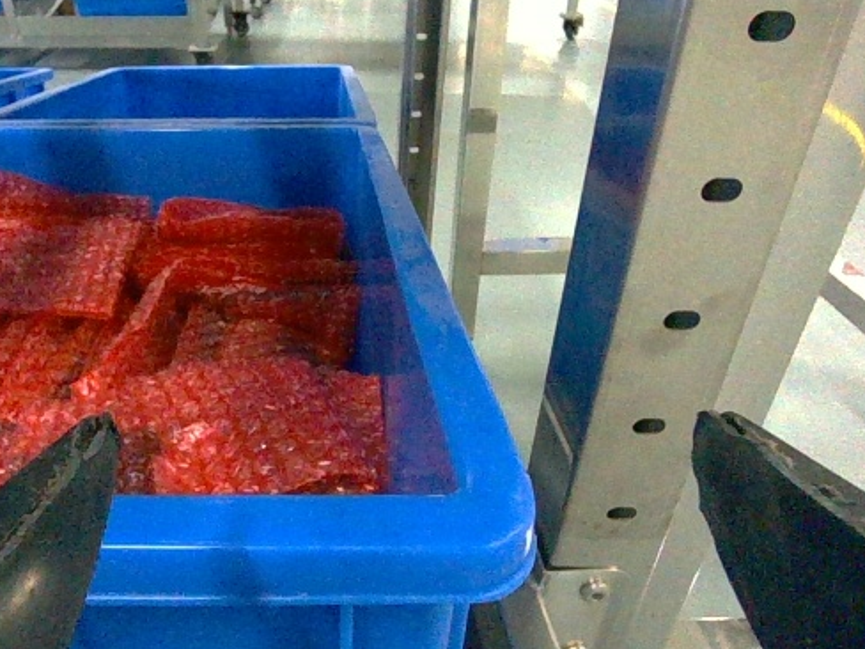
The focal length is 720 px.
Operator: Given the gripper's current pointing direction, how far ahead of the fingertips is the upright post located at column 715, row 164? Answer in centimetres.
Robot: Around 13.1 centimeters.
Operator: Is it a move to the right to line the TCP up with the upright post located at column 715, row 164? (Y/N)
Robot: Y.
